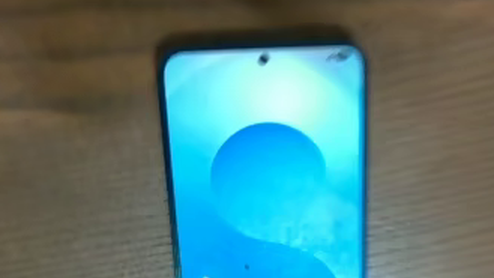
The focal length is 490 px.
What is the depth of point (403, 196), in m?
0.20
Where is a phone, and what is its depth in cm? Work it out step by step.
Position in the image: (260, 90)
Edges: (173, 235), (364, 219)
Size in pixels = √((364 − 173)² + (235 − 219)²) = 192 px
Physical size ≈ 7.5 cm
Distance = focal length × physical size ÷ size in pixels = 490 × 7.5 ÷ 192 = 19.1 cm
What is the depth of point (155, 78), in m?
0.18
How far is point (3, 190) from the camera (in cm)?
18.6
